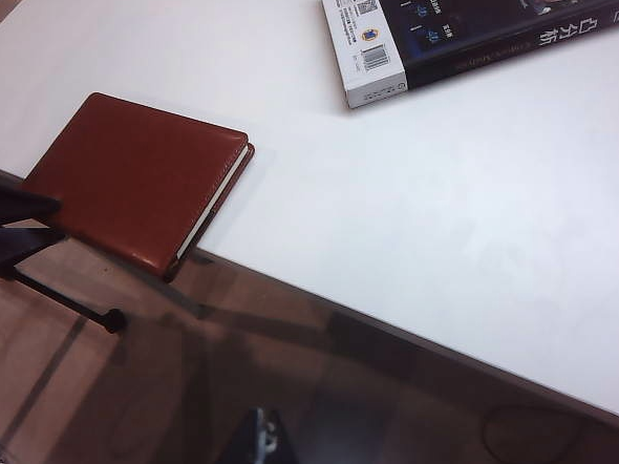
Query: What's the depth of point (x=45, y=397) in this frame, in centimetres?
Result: 129.9 cm.
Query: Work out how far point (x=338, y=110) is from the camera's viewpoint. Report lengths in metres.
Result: 0.440 m.
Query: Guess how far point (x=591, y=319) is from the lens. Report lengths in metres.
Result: 0.299 m.
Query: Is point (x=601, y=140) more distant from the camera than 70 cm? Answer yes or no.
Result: No.
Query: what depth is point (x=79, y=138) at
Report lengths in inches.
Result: 19.3 in.
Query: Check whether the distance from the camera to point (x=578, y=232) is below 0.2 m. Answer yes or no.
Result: No.
